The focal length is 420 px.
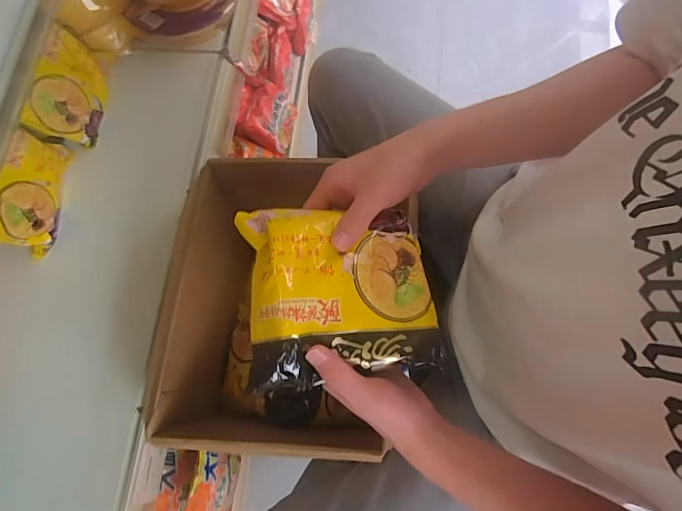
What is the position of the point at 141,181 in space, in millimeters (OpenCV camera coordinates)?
(-301, -111, 636)

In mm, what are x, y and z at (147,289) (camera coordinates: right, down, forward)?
(-280, 50, 606)

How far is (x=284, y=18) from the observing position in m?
0.980

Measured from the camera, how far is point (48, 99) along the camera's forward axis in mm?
552

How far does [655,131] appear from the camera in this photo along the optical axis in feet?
0.730

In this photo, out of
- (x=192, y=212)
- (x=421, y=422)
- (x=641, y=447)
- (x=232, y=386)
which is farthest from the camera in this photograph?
(x=232, y=386)

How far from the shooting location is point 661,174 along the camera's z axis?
8.56 inches

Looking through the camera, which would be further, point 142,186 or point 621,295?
point 142,186

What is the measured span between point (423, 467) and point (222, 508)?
1.954 feet

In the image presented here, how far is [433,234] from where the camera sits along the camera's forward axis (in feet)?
1.747

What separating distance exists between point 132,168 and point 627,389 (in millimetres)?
653

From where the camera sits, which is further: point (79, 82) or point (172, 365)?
point (79, 82)

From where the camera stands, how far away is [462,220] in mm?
511

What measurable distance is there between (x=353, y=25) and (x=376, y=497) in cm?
130.2

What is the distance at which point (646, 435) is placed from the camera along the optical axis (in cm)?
21.3

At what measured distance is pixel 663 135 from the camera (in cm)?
21.8

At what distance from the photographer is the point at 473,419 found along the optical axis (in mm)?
441

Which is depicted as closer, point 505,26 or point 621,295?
point 621,295

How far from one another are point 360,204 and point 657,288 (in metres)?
0.193

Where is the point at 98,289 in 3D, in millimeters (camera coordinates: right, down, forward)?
(-346, 50, 597)

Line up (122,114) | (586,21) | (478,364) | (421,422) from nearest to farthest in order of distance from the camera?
(421,422) → (478,364) → (122,114) → (586,21)

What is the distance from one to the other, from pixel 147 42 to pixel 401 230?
1.897ft

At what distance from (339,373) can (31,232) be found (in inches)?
18.72
